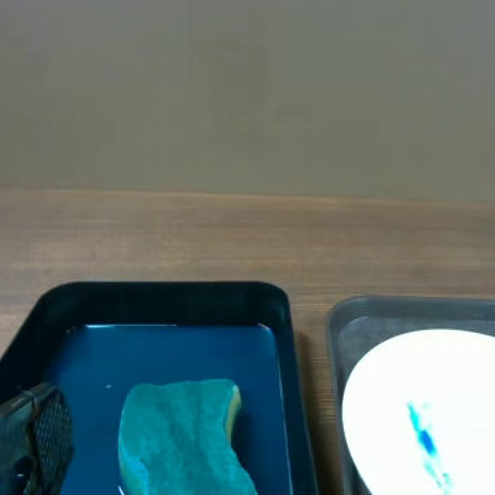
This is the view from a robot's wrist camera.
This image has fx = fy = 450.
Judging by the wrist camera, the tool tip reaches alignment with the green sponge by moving down.
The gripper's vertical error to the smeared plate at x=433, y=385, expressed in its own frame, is 16 centimetres down.
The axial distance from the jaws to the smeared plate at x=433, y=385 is 18 centimetres.
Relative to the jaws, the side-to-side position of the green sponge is 6 centimetres to the left.
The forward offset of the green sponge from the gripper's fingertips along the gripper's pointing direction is 9 centimetres.
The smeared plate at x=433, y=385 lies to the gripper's right.
